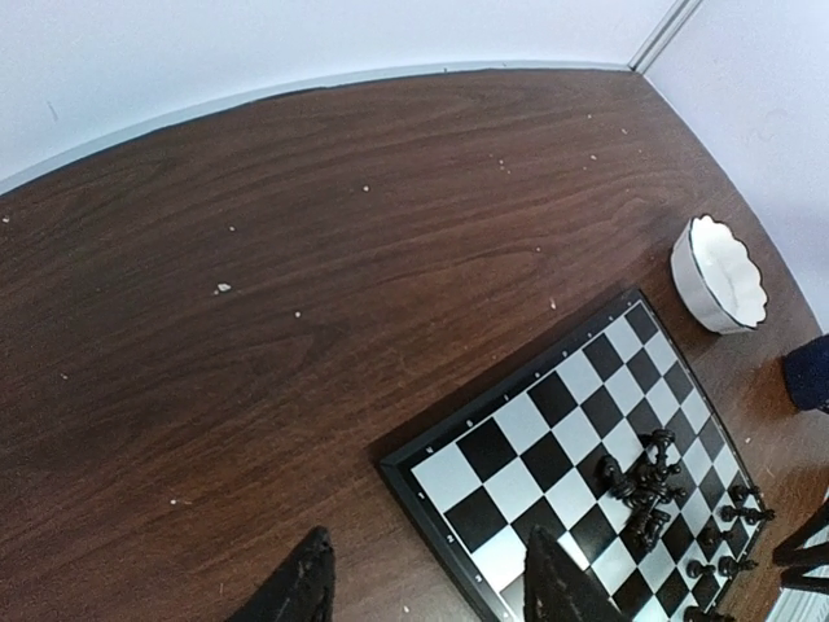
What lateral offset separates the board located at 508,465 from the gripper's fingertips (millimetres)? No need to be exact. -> The left/right gap between the gripper fingers and the board measures 50 mm right.
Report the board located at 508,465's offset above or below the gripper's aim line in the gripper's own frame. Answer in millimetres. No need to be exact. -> The up/down move of the end effector in its own frame that lines it up with the board located at 508,465 is 104 mm down.
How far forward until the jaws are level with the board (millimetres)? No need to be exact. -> In the pointing direction, the distance still to close between the jaws and the board is 141 mm.
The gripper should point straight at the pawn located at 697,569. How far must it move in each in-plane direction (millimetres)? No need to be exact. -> Aiming the tool tip at the pawn located at 697,569 without moving forward requires 216 mm right and 203 mm down.
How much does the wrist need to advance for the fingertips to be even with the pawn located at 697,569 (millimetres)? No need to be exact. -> The approach depth from the fingertips to the pawn located at 697,569 is about 101 mm.
